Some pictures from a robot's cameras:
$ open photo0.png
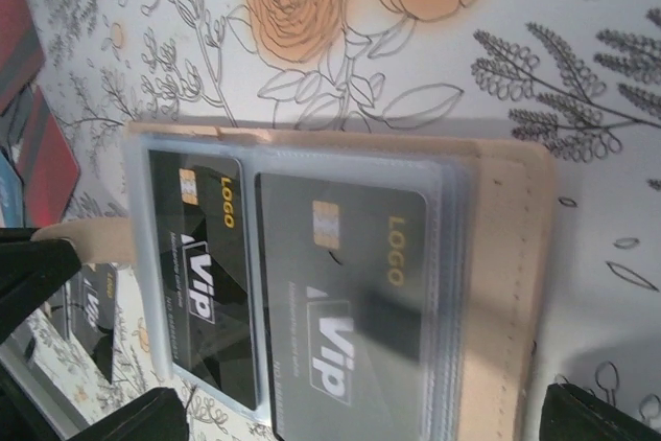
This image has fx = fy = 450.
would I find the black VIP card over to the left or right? Left
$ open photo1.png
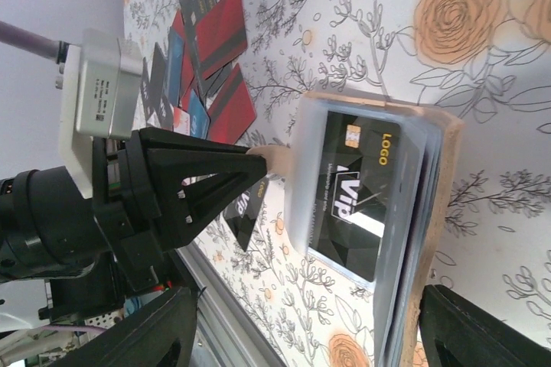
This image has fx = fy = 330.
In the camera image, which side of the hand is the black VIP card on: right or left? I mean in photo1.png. Right
